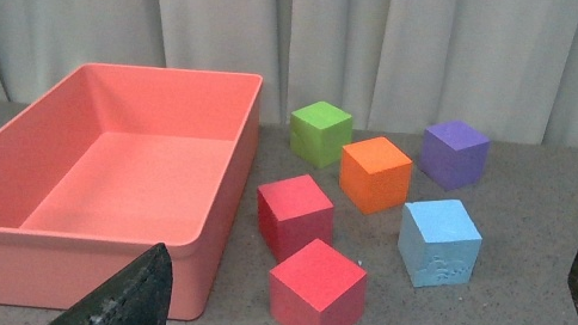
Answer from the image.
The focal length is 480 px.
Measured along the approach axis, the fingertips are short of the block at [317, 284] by 8.4 inches.
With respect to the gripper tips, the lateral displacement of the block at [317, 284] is 0.6 inches to the left.
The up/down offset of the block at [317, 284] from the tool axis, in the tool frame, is 8.0 inches down.
